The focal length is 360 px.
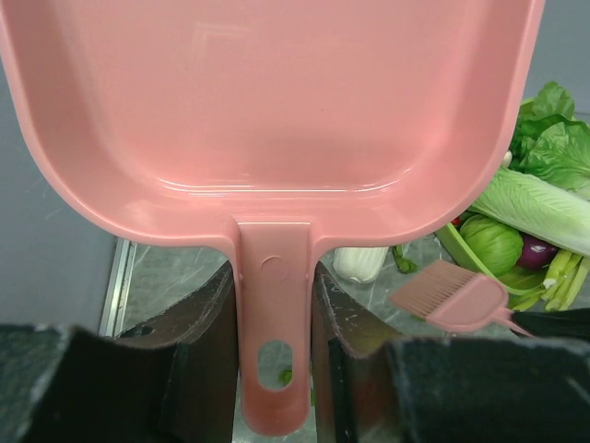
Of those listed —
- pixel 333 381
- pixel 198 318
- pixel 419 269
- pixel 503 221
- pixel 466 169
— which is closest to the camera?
pixel 333 381

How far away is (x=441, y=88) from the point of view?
11.5cm

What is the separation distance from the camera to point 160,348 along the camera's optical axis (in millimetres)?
54

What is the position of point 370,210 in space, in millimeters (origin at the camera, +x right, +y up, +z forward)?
(27, 5, 129)

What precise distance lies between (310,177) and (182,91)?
0.172 feet

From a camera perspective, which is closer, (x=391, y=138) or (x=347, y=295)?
(x=347, y=295)

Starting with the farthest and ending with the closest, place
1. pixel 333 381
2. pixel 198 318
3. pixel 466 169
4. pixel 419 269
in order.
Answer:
pixel 419 269 → pixel 466 169 → pixel 198 318 → pixel 333 381

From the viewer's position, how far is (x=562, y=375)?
32 mm

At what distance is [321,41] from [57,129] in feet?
0.274

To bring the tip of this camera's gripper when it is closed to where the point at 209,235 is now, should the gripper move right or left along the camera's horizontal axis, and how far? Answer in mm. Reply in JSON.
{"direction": "left", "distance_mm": 21}

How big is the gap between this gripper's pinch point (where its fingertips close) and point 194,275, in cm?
44.1

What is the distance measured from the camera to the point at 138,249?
22.13 inches

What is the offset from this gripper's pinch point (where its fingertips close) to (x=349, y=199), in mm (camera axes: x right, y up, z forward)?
(27, 27, -15)

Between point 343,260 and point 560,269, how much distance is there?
309mm

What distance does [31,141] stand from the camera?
0.325 feet

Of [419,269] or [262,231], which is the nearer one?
[262,231]

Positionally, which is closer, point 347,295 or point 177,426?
point 177,426

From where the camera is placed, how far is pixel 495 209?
51.8 cm

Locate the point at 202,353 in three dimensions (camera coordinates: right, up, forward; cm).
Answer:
(-1.9, -2.7, 7.5)

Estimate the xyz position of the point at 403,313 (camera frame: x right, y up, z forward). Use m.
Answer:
(0.177, -0.144, 0.581)

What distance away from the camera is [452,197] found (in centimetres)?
11.5

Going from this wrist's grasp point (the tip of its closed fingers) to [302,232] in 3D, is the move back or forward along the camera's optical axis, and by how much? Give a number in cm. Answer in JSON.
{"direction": "back", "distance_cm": 3.0}

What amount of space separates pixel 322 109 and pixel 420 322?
53.8cm

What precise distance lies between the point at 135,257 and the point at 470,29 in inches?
21.74

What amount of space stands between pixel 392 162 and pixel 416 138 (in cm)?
1.1

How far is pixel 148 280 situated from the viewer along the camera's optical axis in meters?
0.549

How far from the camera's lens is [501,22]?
10.0 centimetres
